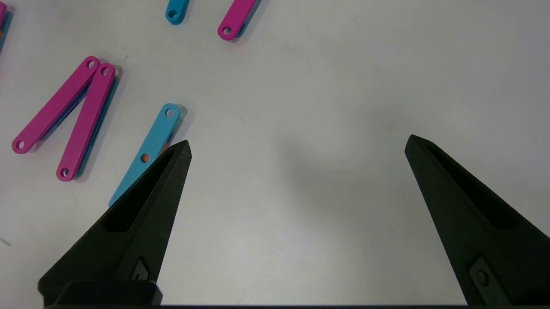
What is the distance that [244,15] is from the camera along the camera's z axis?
27.8 centimetres

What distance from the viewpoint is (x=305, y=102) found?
269 millimetres

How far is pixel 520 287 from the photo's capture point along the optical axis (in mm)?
65

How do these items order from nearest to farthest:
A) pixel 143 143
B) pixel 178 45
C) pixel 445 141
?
pixel 445 141 < pixel 143 143 < pixel 178 45

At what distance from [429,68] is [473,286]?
232 millimetres

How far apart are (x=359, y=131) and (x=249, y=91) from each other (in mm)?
114

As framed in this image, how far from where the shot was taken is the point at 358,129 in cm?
25.8

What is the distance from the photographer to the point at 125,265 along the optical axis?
0.230 feet

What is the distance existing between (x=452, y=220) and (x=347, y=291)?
0.174 m

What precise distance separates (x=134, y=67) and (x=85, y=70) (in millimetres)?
49

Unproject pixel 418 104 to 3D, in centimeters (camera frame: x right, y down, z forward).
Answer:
(13.0, -4.9, 25.5)

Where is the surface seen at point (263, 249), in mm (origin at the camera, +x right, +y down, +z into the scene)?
(-13, 82, 251)

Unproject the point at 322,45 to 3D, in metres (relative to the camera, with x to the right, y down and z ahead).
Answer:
(0.045, -0.112, 0.276)

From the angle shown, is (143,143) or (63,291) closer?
(63,291)

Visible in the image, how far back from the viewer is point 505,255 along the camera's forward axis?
68 mm

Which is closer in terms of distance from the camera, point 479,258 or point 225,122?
point 479,258

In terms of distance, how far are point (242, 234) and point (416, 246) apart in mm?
151

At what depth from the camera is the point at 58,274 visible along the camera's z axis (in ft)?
0.215

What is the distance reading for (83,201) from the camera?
28.3cm

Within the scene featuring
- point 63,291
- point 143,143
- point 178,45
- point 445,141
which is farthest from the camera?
point 178,45

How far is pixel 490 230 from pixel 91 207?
0.322m

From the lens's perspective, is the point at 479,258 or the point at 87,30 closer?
the point at 479,258

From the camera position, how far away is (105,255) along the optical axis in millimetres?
69
